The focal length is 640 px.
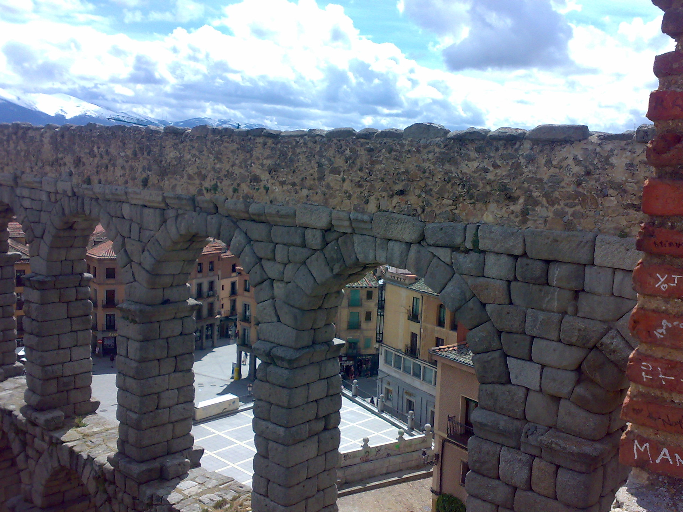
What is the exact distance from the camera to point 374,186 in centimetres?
744

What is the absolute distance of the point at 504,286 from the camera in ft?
20.6

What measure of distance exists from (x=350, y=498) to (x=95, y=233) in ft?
74.7

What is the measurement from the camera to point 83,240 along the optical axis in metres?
12.7

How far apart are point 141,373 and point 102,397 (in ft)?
64.8

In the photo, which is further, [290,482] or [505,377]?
[290,482]

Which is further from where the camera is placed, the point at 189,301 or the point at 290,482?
the point at 189,301

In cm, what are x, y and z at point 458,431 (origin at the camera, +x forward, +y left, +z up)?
(1677, -308, -462)

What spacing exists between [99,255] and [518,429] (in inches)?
1197

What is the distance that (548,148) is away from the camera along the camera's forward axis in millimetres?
6053

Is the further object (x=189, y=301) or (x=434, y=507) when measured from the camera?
(x=434, y=507)

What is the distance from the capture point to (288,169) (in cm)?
843

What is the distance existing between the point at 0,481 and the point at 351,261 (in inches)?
467

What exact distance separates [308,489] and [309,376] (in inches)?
60.2

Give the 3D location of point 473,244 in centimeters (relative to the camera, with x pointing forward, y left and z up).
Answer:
(650, -135, 11)

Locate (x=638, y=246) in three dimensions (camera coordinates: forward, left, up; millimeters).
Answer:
(3244, -1511, 48)

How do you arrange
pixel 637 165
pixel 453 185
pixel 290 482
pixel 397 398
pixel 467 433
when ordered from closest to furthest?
pixel 637 165 < pixel 453 185 < pixel 290 482 < pixel 467 433 < pixel 397 398

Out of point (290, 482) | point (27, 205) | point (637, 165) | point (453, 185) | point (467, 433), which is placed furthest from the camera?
point (467, 433)

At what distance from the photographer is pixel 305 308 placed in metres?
8.20

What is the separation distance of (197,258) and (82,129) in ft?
11.7

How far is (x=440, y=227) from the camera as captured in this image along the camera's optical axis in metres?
6.73

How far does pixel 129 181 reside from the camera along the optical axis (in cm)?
1075

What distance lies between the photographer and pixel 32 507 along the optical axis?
43.0 feet
